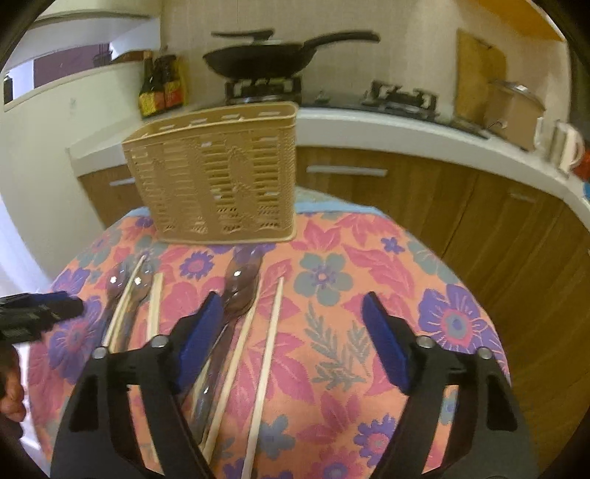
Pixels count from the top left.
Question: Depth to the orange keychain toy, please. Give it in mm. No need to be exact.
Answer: not visible

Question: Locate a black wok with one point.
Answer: (262, 61)

